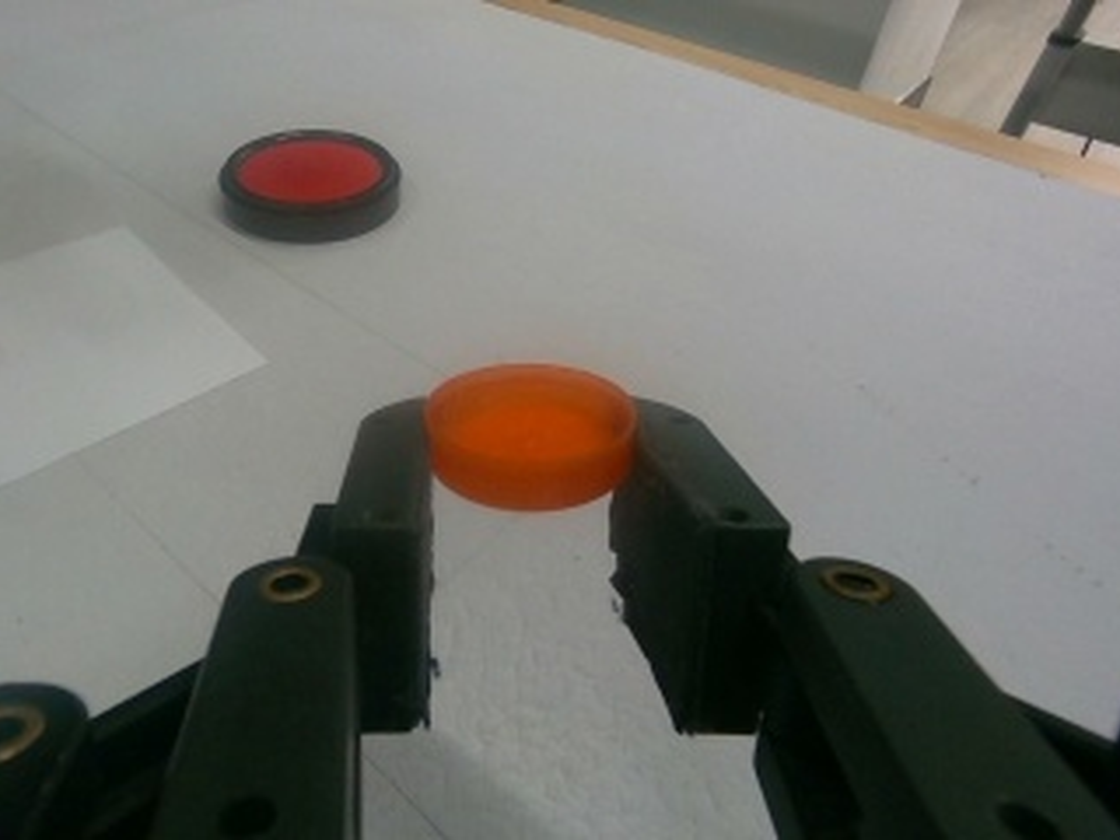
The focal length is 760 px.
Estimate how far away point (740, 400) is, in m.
0.22
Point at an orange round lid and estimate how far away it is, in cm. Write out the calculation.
Location: (533, 425)
Edge pixels: (428, 437), (631, 437)
Span in pixels = 631 − 428 = 203 px
Physical span ≈ 2.5 cm
Depth = focal length × physical span / span in pixels = 760 × 2.5 / 203 = 9.4 cm
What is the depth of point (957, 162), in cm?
34.5
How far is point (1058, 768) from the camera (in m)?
0.05
